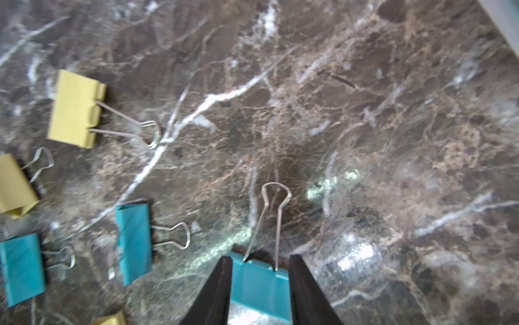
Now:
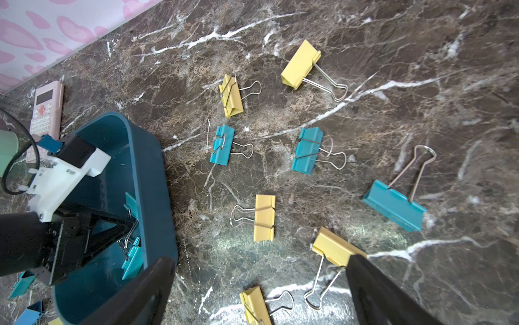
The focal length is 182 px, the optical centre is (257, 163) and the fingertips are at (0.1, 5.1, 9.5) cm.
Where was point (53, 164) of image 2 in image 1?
out of view
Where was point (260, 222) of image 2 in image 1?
out of view
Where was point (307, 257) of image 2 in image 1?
out of view
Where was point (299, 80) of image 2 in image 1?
[86, 134]
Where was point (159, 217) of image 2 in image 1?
out of view
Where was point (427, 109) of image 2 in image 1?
[264, 126]
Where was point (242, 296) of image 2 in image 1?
out of view
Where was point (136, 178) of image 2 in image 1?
out of view
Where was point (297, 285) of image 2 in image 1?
out of view
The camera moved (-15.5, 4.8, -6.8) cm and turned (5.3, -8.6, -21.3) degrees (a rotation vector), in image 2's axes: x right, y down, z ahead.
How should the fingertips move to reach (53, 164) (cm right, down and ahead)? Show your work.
Same point in image 1: out of view, so can't triangulate
Depth ≈ 19.6 cm
Right of the camera = (x - centre x) × depth / focal length = (53 - 257) × 19.6 / 182 = -22.0 cm
Down from the camera = (y - centre y) × depth / focal length = (164 - 163) × 19.6 / 182 = 0.1 cm
From the fingertips = (right, down, depth) - fingertips = (-22.0, 0.1, 19.6) - (0.1, 5.1, 9.5) = (-22.1, -5.0, 10.1) cm
Between the fingers? no
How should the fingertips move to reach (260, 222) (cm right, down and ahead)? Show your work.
Same point in image 1: out of view, so can't triangulate
Depth ≈ 21.8 cm
Right of the camera ≈ 0.3 cm
Down from the camera ≈ 6.6 cm
From the fingertips = (right, down, depth) - fingertips = (0.3, 6.6, 21.8) - (0.1, 5.1, 9.5) = (0.2, 1.5, 12.3) cm
Between the fingers? no
